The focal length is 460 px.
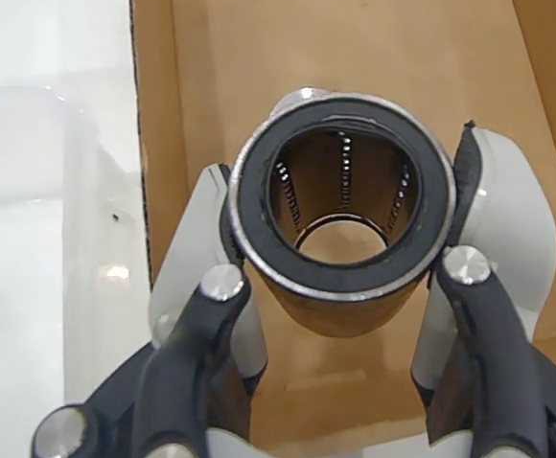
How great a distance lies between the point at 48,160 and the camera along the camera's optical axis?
0.819 feet

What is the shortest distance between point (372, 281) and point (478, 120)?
0.577ft

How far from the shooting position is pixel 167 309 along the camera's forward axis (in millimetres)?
98

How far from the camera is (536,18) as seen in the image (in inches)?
8.66

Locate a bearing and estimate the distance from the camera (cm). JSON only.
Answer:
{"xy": [338, 284], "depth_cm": 9.8}

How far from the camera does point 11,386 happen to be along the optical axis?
238 millimetres

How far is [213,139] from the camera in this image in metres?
0.241

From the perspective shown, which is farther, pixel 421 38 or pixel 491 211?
pixel 421 38

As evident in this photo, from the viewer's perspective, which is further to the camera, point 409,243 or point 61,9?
point 61,9

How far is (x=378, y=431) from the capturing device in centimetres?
16.0

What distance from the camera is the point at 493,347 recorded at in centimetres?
7.3

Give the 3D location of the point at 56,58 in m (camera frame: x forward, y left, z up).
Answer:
(0.256, 0.120, 0.092)

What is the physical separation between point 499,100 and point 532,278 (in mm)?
178

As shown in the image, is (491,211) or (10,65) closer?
(491,211)

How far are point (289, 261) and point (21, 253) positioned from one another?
0.191 metres

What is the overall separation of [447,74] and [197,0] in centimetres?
14.5

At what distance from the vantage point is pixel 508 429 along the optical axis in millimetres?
62

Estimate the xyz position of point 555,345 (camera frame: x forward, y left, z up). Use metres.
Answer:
(0.205, -0.129, -0.057)
